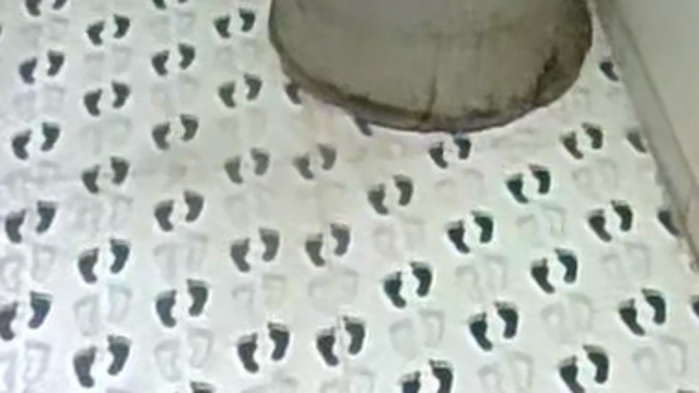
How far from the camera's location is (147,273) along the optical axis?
1112 mm

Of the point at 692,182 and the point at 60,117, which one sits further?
the point at 60,117

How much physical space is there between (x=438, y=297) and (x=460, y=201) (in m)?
0.108

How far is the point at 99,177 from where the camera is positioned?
1.184 m

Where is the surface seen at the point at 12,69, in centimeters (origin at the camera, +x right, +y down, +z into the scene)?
(-31.3, -11.8, 127.5)

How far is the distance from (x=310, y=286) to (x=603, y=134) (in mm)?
318

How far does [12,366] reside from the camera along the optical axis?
1.048m

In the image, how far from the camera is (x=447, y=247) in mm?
1129

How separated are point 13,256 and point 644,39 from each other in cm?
57.4

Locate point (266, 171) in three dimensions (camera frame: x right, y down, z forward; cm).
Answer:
(-7.2, -2.2, 119.1)

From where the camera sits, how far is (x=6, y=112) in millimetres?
1240

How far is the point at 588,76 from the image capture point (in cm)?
128.3

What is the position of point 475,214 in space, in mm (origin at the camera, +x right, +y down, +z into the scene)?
(107, 15, 1154)

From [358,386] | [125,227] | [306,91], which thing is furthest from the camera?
[306,91]

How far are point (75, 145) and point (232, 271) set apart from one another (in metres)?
0.208

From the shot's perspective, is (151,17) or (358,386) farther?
(151,17)

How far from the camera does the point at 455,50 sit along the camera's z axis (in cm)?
117.7

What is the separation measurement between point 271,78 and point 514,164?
0.245 metres

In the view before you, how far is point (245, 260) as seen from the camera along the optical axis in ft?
3.673

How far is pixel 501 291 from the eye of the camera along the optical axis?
109.8cm

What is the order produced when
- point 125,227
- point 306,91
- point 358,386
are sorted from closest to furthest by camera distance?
point 358,386
point 125,227
point 306,91

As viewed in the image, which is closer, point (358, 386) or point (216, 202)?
point (358, 386)

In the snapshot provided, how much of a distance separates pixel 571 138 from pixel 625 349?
0.774 ft
